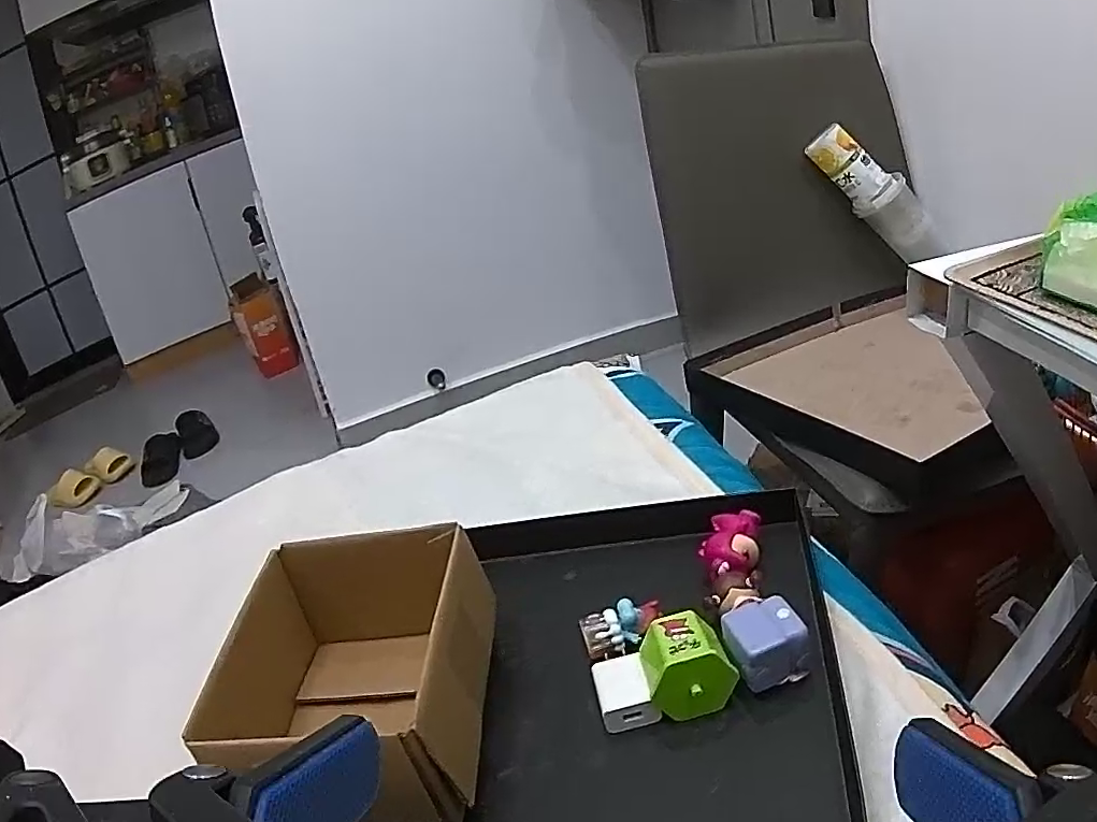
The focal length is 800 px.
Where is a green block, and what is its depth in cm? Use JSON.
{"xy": [686, 665], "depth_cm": 47.9}
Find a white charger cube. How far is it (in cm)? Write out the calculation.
Location: (624, 694)
Edge pixels: (614, 657), (635, 729)
Apparent size = √((635 − 614)² + (729 − 657)²) = 75 px
Real size ≈ 5.0 cm
Distance from the camera = focal length × real size / apparent size = 800 × 5.0 / 75 = 53.3 cm
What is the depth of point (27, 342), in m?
2.644
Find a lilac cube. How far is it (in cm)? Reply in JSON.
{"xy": [766, 644], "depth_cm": 48.7}
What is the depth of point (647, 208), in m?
1.812
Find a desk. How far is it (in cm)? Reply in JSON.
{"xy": [1071, 344], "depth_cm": 36.9}
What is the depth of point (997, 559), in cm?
84.9
